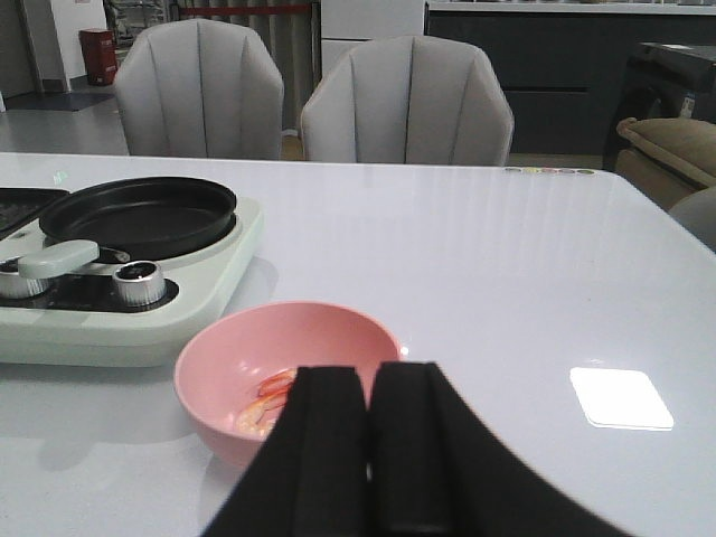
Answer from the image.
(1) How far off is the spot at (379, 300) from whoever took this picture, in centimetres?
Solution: 50.8
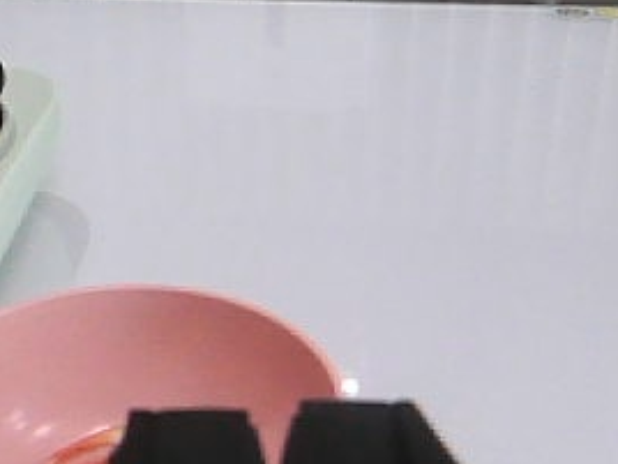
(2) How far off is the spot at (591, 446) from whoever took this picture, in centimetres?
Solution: 41.8
